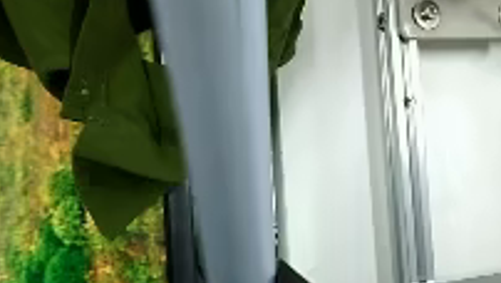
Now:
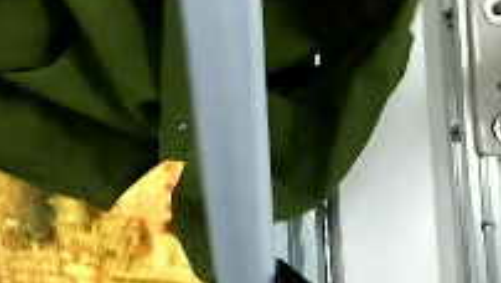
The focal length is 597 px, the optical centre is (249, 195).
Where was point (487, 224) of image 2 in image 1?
[408, 100]
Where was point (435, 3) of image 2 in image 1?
out of view
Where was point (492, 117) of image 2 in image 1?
[412, 4]
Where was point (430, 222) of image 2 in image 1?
[359, 99]
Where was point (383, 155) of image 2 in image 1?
[316, 39]
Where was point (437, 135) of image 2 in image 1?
[365, 22]
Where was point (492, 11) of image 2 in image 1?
out of view
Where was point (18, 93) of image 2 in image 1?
out of view
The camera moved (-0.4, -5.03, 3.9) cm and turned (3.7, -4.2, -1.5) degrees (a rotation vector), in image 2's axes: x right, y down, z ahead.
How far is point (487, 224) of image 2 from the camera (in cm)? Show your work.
Same point in image 1: (408, 100)
Lens distortion: small
Without the rotation = (408, 100) rotated by (-3.7, 4.2, 1.5) degrees = (456, 142)
Disparity in y = 142 - 224 = -82 px
Pixels from centre = 142 - 195 = -53 px
Depth = (focal length · move down - pixels from centre · move ahead) / disparity = (597 · (-5.03) - (-53) · 3.9) / (-82) = (-3002.91 - (-206.7)) / (-82) = -2796.21 / (-82) = 34.1 cm
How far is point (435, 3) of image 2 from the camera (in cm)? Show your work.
Same point in image 1: out of view, so can't triangulate
Depth ≈ 35.8 cm
